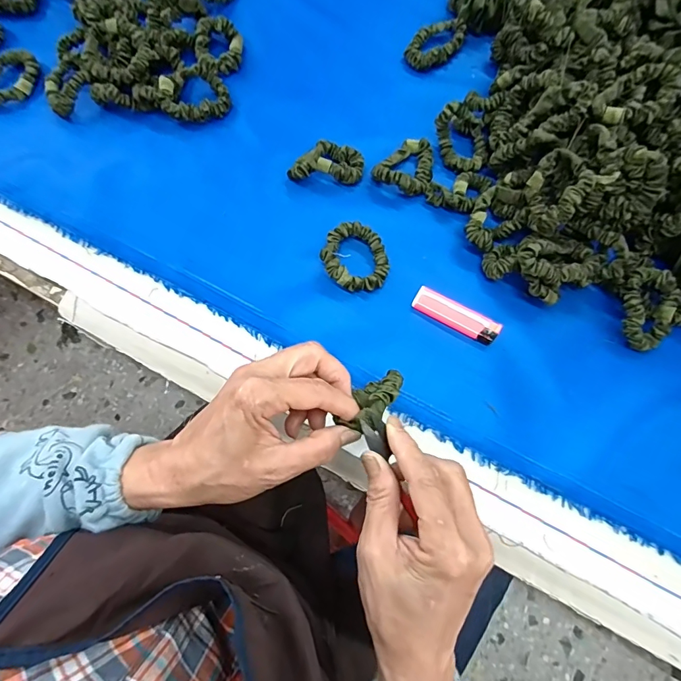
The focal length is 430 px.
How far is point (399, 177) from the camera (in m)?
0.421
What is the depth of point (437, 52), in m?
0.484
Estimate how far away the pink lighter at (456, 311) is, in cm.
39.0
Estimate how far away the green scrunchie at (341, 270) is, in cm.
39.9
